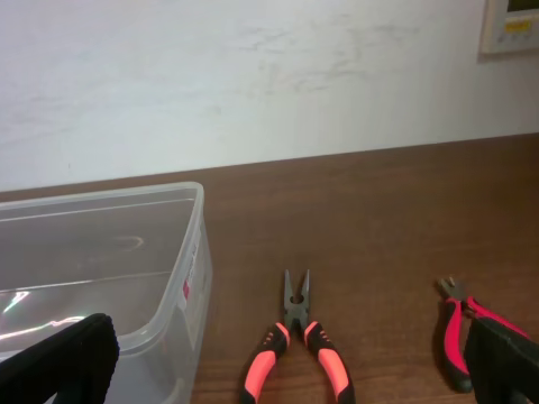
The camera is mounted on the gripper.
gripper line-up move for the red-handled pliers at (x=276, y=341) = left 1.1 centimetres and down 14.5 centimetres
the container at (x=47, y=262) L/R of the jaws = left
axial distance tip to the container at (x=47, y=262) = 23.3 centimetres
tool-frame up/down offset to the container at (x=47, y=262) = down 13.7 centimetres
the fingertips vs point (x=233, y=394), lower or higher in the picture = higher
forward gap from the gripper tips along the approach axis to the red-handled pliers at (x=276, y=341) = 13.9 centimetres
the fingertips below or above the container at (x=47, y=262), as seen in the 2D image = below
